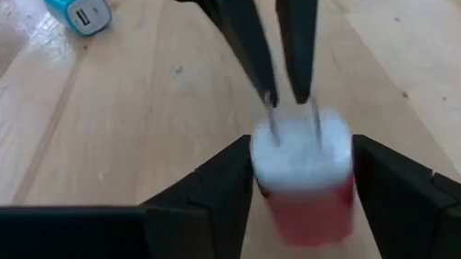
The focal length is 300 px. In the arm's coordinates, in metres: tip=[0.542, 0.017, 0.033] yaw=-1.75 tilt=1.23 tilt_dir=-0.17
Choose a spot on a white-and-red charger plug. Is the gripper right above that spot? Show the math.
White-and-red charger plug: at (302, 169)
Going straight down, the gripper lands at: (302, 146)
Error right in the picture ~ -0.001 m
Error up in the picture ~ -0.021 m
Picture right, in the arm's axes = (cos(yaw), sin(yaw)) = (cos(-1.75), sin(-1.75)) = (-0.178, -0.984)
Picture up, in the arm's axes = (-sin(yaw), cos(yaw)) = (0.984, -0.178)
Move = error right * picture right + error up * picture up = -0.001 * (-0.178, -0.984) + (-0.021) * (0.984, -0.178) = (-0.020, 0.005) m
New position = tip + move = (0.542, 0.017) + (-0.020, 0.005) = (0.522, 0.022) m
Distance to move = sqrt((-0.020)**2 + 0.005**2) = 0.021 m
Lined up (within 0.02 m)? 0.021 >= 0.02, so no
